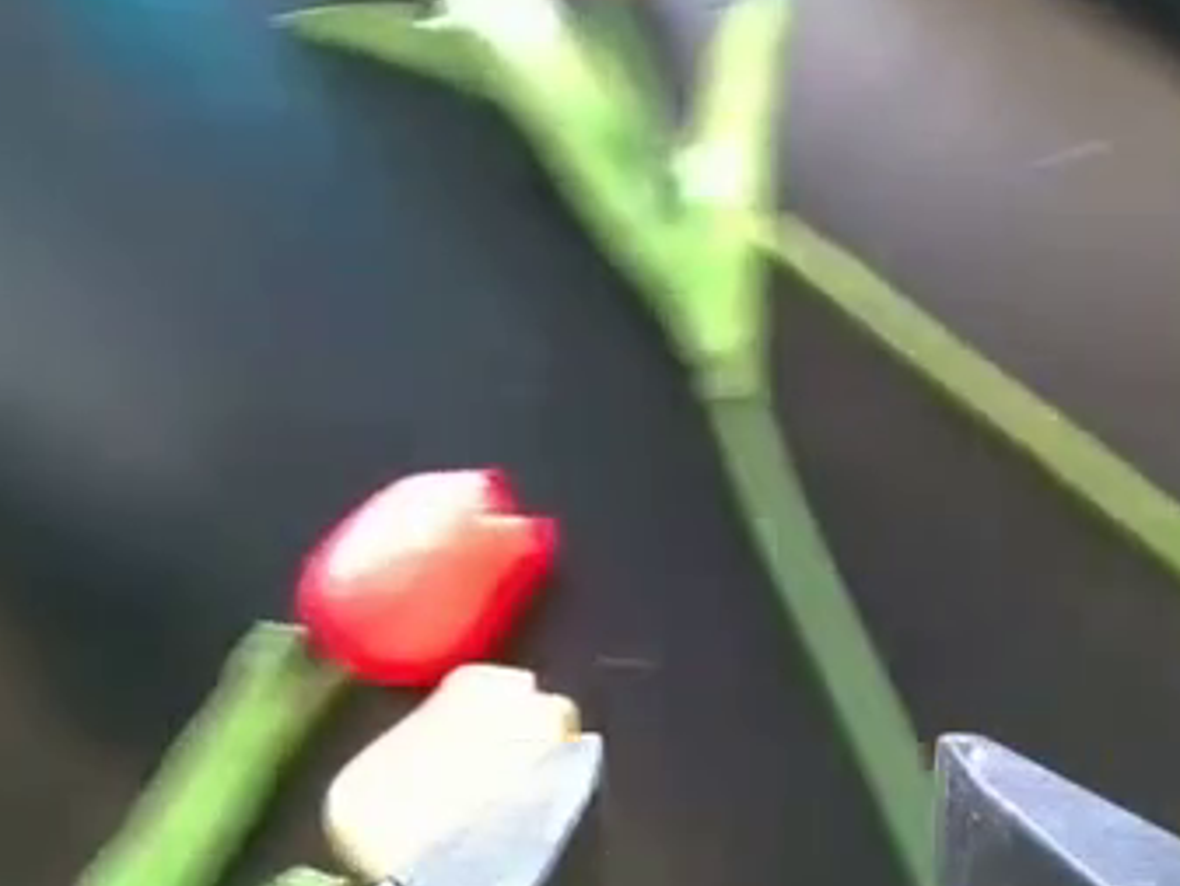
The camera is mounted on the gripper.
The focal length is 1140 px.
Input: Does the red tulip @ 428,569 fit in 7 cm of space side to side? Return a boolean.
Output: true
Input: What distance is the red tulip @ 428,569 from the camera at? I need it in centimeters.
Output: 21.8 cm
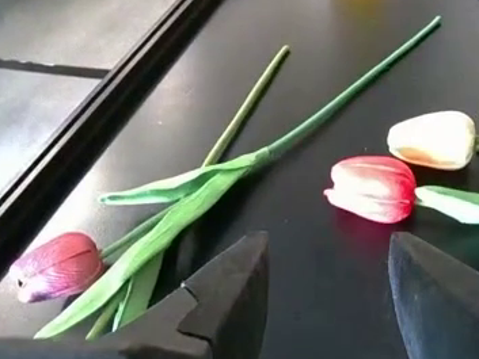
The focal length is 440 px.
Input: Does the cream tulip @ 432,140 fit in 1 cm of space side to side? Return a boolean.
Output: false
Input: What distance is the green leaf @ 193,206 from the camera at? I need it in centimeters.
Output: 25.1 cm
